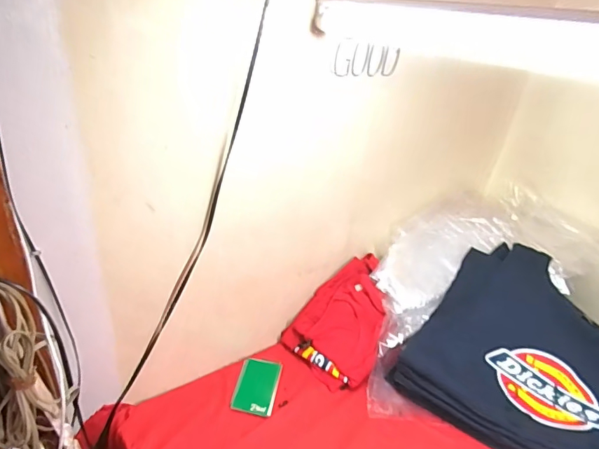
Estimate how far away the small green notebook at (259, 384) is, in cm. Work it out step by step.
Edge pixels: (262, 360), (249, 414)
Real size: about 11.8 cm
Size in pixels = sqrt((262 - 249)^2 + (414 - 360)^2) = 56 px
Focal length: about 440 px
Distance = focal length * real size / size in pixels = 440 * 11.8 / 56 = 92.7 cm
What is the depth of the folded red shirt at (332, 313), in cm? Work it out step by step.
Edge pixels: (375, 256), (295, 355)
Real size: about 28.7 cm
Size in pixels = sqrt((375 - 295)^2 + (355 - 256)^2) = 127 px
Distance = focal length * real size / size in pixels = 440 * 28.7 / 127 = 99.4 cm
